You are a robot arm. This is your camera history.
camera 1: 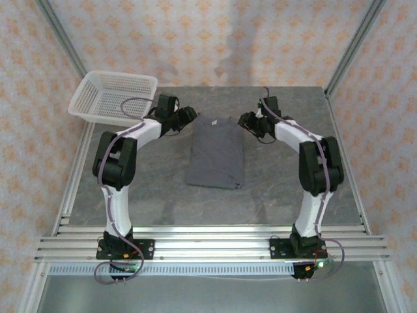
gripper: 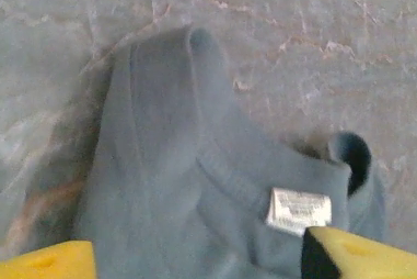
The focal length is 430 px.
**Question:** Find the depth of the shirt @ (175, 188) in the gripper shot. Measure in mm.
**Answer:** 165 mm

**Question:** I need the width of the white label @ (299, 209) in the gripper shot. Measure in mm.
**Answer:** 18 mm

